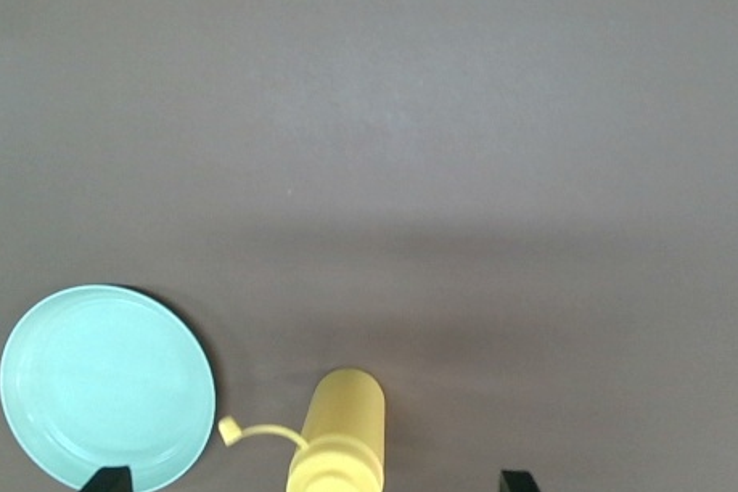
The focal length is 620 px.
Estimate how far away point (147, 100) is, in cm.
53.0
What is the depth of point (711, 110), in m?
0.49
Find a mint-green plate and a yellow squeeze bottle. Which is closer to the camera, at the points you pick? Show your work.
Mint-green plate: at (106, 377), depth ≈ 56.7 cm
Yellow squeeze bottle: at (335, 478), depth ≈ 38.7 cm
Comparison: 38.7 < 56.7
Closer: yellow squeeze bottle
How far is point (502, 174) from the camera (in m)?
0.52
